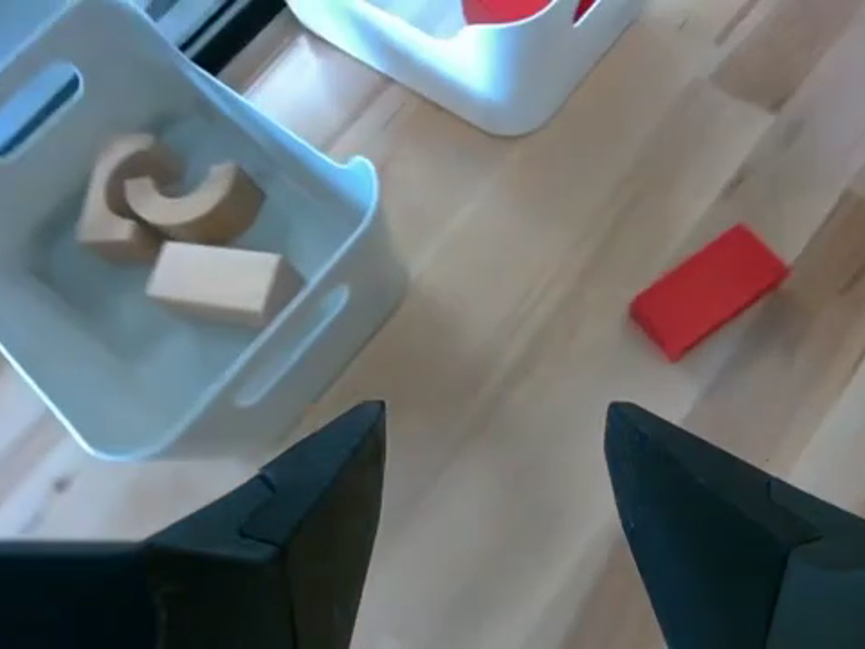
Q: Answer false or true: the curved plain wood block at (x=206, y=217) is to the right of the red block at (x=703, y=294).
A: false
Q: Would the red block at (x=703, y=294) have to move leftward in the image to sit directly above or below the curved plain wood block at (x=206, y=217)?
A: yes
